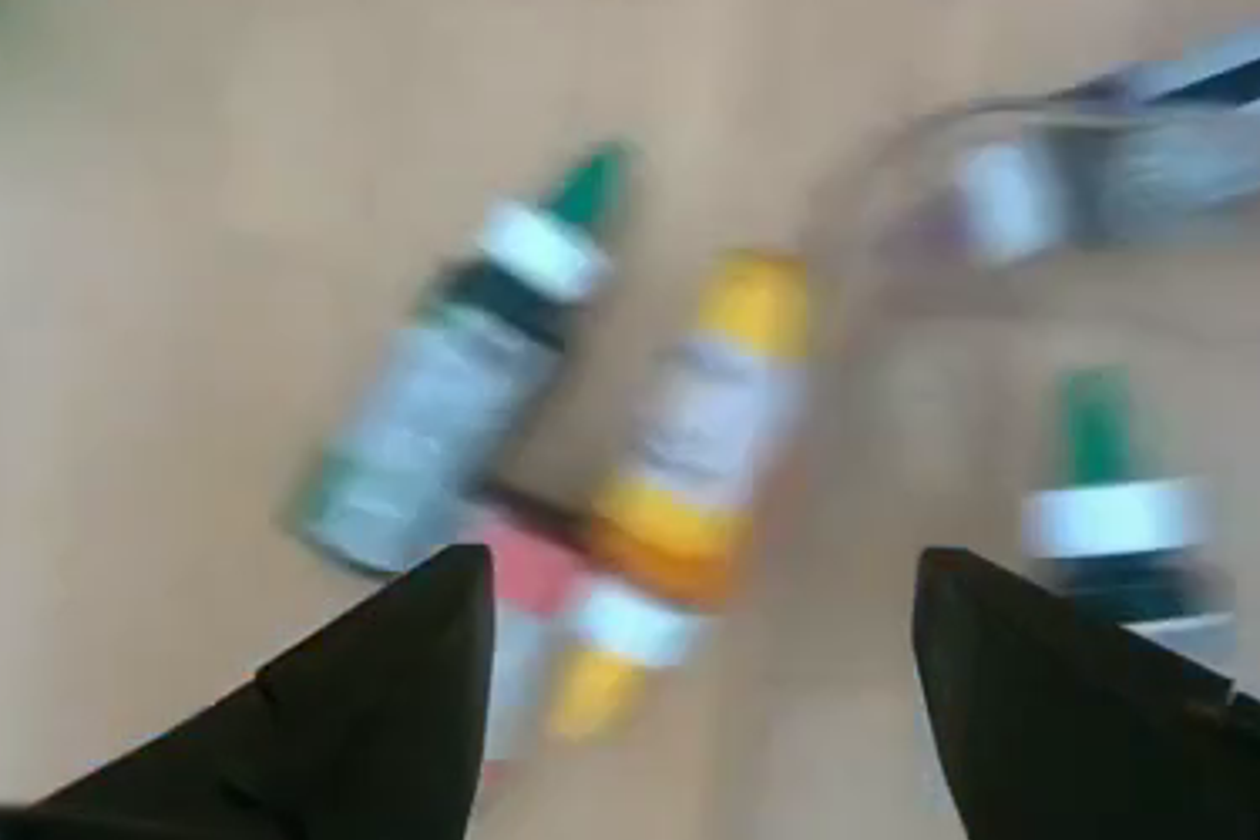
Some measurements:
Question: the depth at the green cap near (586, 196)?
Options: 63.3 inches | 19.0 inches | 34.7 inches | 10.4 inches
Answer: 10.4 inches

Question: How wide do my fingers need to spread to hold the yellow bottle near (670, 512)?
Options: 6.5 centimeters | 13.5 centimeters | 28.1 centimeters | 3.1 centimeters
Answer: 3.1 centimeters

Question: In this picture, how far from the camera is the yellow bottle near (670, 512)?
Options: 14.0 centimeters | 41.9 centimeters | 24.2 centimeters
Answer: 24.2 centimeters

